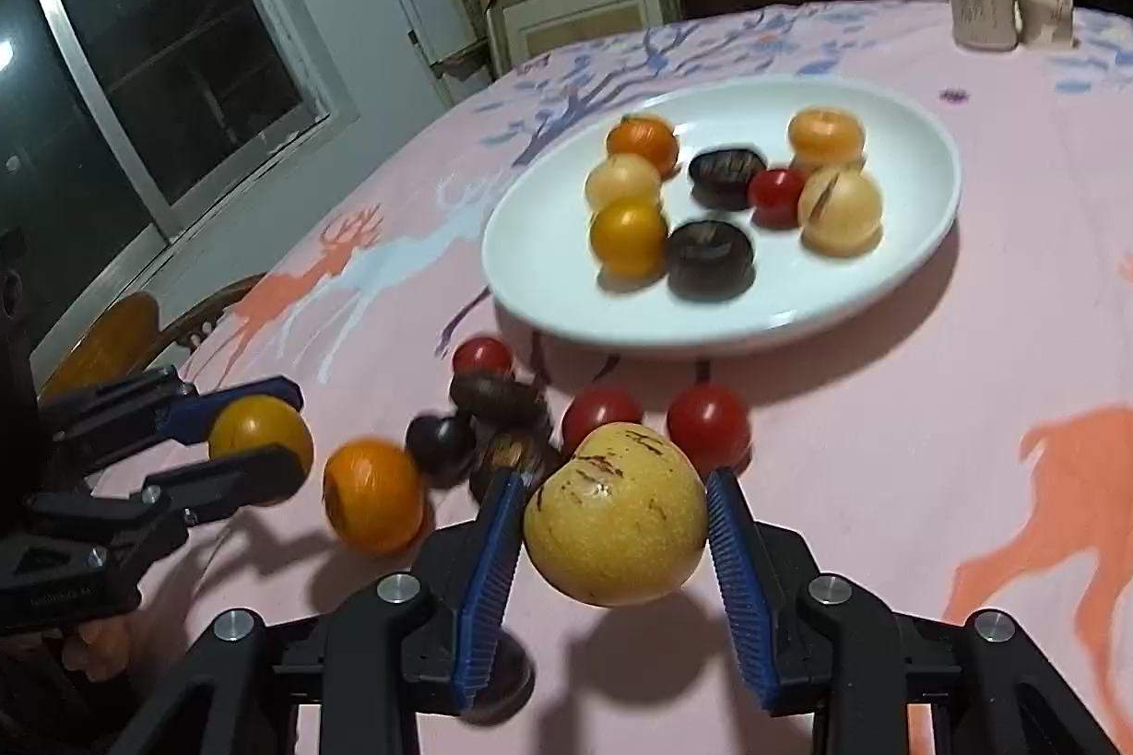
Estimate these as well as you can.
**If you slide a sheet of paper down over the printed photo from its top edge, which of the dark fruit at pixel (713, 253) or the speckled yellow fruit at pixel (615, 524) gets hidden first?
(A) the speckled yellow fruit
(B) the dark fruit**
B

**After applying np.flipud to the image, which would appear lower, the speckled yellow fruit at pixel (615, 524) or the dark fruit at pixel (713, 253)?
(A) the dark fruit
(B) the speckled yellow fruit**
A

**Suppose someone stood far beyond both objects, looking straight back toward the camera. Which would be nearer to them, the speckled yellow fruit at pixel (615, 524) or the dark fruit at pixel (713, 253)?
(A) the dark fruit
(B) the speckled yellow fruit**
A

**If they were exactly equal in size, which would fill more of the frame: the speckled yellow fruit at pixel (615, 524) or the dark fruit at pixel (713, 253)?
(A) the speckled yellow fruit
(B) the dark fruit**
A

